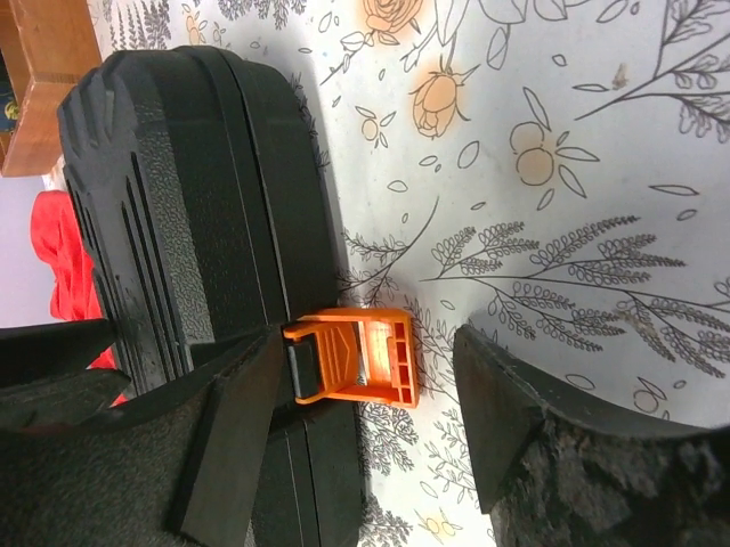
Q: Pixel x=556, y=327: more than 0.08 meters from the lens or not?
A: Yes.
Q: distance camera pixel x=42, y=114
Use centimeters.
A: 37.6 centimeters.
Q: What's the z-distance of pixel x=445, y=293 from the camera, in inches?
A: 6.0 inches.
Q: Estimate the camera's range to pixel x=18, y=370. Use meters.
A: 0.215 meters.
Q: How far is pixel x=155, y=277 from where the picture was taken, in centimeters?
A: 16.2 centimeters.
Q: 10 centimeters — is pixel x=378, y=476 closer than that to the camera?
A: No.
